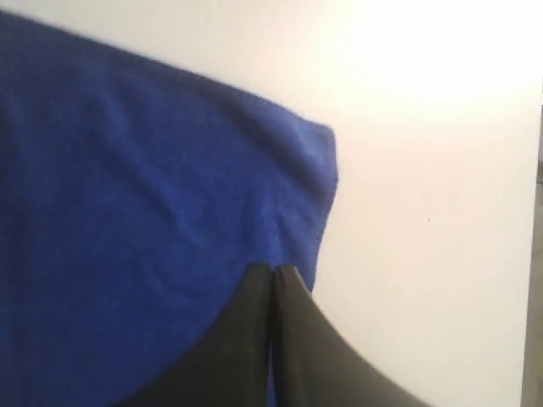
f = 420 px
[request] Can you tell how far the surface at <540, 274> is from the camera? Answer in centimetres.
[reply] 31.8 cm
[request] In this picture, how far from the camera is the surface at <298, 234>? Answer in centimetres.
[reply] 25.3 cm
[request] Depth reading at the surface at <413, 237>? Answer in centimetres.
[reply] 28.2 cm
